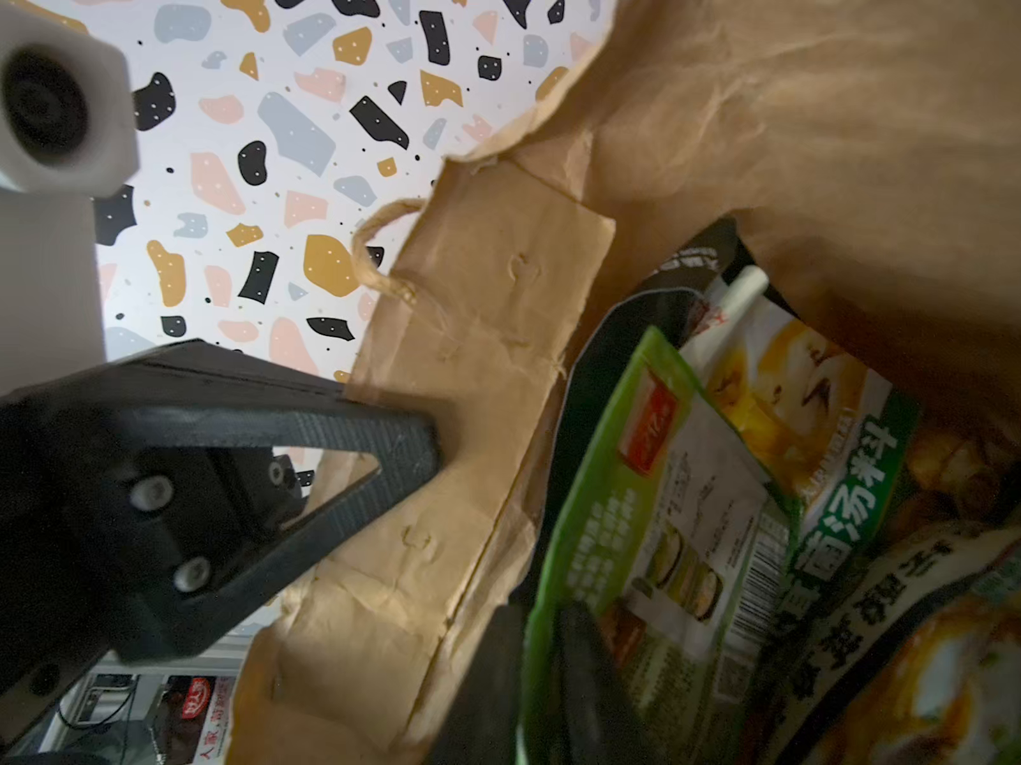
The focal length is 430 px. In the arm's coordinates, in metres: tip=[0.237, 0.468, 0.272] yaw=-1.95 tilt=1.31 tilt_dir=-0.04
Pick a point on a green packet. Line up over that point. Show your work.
Green packet: at (654, 530)
Spot straight below the gripper: (652, 646)
Error right in the image ≈ 0.017 m
Error up in the image ≈ 0.021 m
Image right, in the arm's axes = (cos(yaw), sin(yaw)) = (cos(-1.95), sin(-1.95)) = (-0.370, -0.929)
Image up, in the arm's axes = (-sin(yaw), cos(yaw)) = (0.929, -0.370)
Move = error right * image right + error up * image up = 0.017 * (-0.370, -0.929) + 0.021 * (0.929, -0.370) = (0.013, -0.024) m
Goal = tip + move = (0.237, 0.468) + (0.013, -0.024) = (0.250, 0.444) m
Distance to move = sqrt(0.013^2 + (-0.024)^2) = 0.027 m
Lined up before moving (within 0.02 m)? 0.027 >= 0.02, so no
